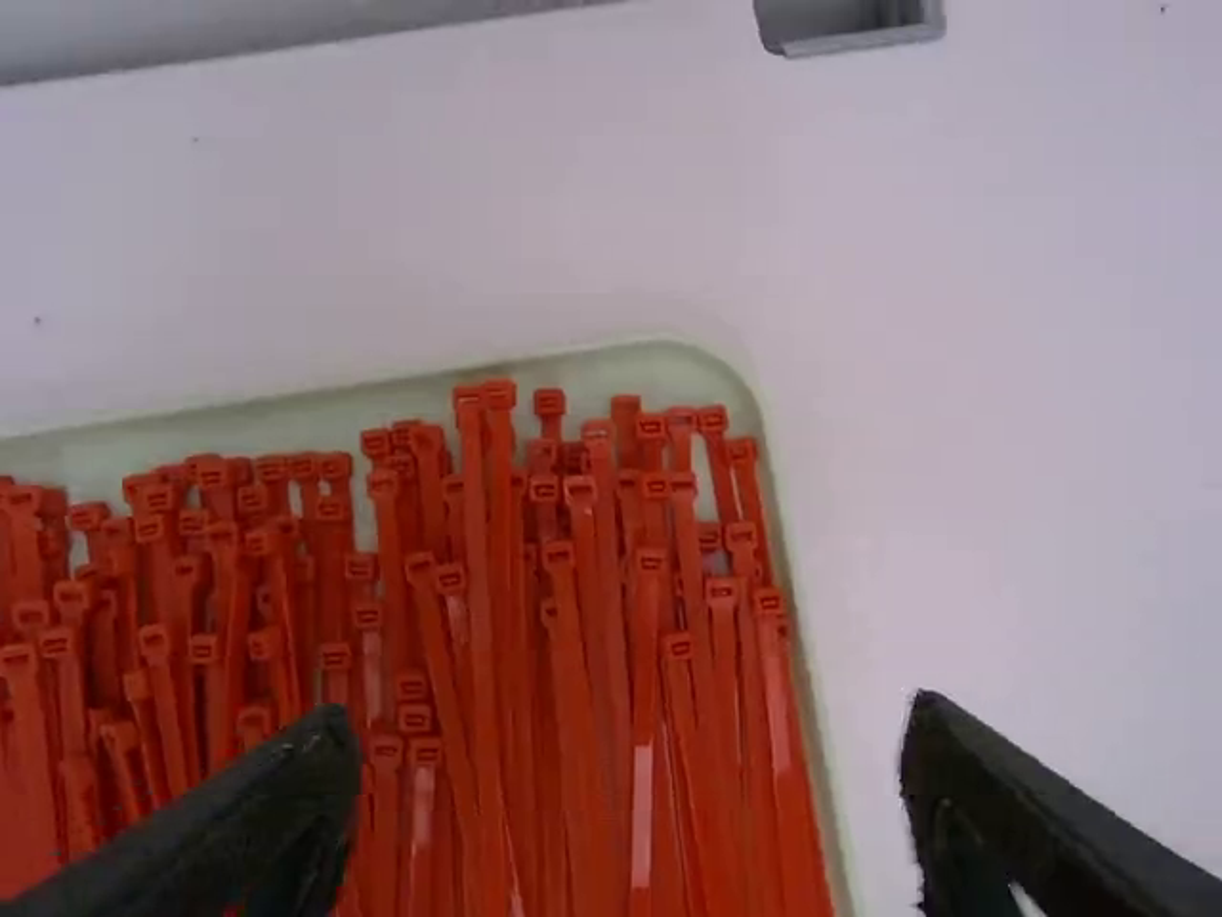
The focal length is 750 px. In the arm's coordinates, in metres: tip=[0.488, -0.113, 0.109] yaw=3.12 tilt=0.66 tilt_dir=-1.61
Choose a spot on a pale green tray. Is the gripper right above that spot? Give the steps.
Pale green tray: at (631, 356)
Spot straight below the gripper: (626, 672)
Gap right in the picture ≈ 0.002 m
Gap up in the picture ≈ 0.095 m
Picture right, in the arm's axes = (cos(yaw), sin(yaw)) = (cos(3.12), sin(3.12)) = (-1.000, 0.022)
Picture up, in the arm's axes = (-sin(yaw), cos(yaw)) = (-0.022, -1.000)
Move = gap right × picture right + gap up × picture up = 0.002 × (-1.000, 0.022) + 0.095 × (-0.022, -1.000) = (-0.004, -0.095) m
Target = tip + move = (0.488, -0.113) + (-0.004, -0.095) = (0.484, -0.208) m
Length of the move = √((-0.004)² + (-0.095)²) = 0.095 m
Lined up (within 0.02 m)? 0.095 ≥ 0.02, so no
